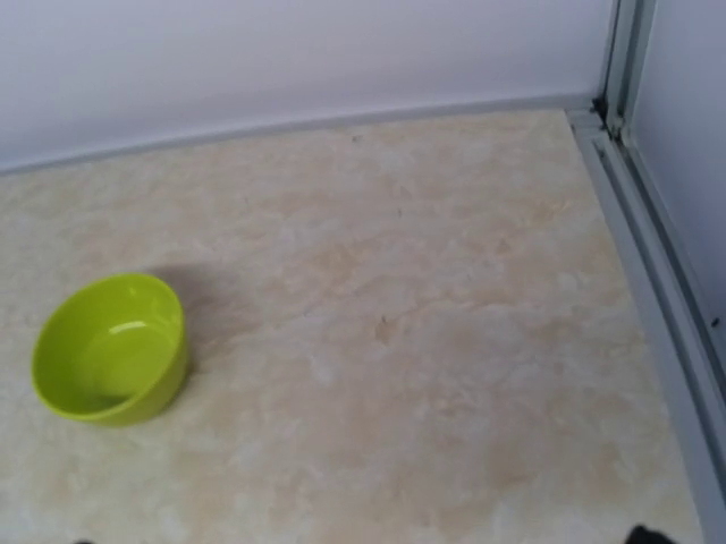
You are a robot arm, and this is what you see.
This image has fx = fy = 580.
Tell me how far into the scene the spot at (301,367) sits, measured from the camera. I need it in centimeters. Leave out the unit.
39.1

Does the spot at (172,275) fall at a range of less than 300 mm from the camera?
no

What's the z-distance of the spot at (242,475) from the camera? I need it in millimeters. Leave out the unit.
347

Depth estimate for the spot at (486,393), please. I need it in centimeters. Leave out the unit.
36.0

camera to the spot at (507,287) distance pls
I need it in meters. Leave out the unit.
0.410

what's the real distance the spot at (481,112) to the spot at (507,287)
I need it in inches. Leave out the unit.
8.7

